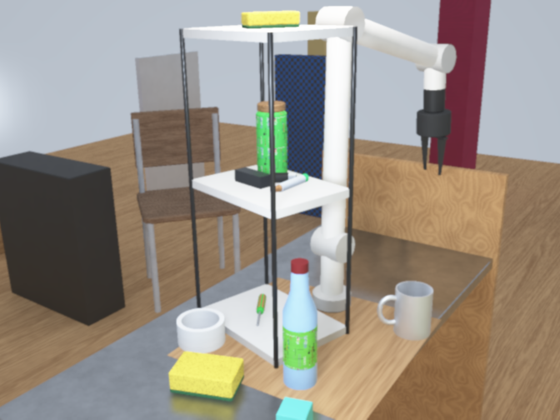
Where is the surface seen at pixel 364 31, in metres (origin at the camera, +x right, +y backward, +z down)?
(0.165, -1.194, -0.348)

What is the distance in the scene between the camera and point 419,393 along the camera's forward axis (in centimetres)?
183.9

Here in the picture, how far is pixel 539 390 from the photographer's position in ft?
7.210

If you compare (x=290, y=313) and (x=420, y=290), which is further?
(x=420, y=290)

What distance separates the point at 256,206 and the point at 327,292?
1.152 feet

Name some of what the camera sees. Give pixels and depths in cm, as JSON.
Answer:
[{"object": "sponge", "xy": [207, 376], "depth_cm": 103.7}, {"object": "block", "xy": [252, 177], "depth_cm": 115.8}, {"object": "jar", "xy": [264, 137], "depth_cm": 118.6}]

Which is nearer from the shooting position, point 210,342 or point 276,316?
point 276,316

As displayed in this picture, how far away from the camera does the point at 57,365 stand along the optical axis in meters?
2.364

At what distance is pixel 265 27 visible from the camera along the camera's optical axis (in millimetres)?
1038

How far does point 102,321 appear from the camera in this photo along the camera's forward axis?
8.831 ft

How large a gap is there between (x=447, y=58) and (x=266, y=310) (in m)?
0.707

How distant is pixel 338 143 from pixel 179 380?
545mm

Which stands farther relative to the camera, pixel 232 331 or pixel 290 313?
pixel 232 331

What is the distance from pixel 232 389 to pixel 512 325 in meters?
1.934

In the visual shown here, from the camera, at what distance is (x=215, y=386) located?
40.59 inches

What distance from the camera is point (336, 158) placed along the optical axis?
123.1cm

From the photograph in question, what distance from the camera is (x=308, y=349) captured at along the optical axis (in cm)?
104.1

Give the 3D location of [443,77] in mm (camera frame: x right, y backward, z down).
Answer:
(384, -1441, -310)
